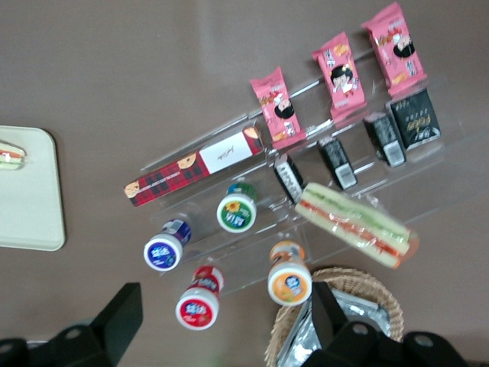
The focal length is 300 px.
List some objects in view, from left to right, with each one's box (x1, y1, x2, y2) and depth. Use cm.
- white tray: [0, 126, 65, 251], 62.8 cm
- red plaid cookie box: [125, 127, 264, 206], 45.9 cm
- clear plastic display rack: [141, 50, 489, 294], 54.2 cm
- small bottle: [144, 219, 192, 271], 43.4 cm
- small bottle: [176, 266, 224, 330], 38.4 cm
- small bottle: [216, 182, 257, 233], 41.2 cm
- pink snack packet: [251, 67, 306, 149], 46.8 cm
- woven basket: [264, 267, 403, 367], 57.3 cm
- small bottle: [268, 241, 312, 306], 36.4 cm
- small black box: [274, 154, 303, 203], 41.9 cm
- silver foil packet: [277, 290, 390, 367], 55.9 cm
- pink snack packet: [312, 32, 367, 122], 44.8 cm
- small black box: [318, 136, 358, 190], 40.7 cm
- pink snack packet: [362, 2, 426, 96], 43.6 cm
- small black box: [364, 112, 406, 167], 39.5 cm
- small black box: [387, 89, 441, 150], 41.1 cm

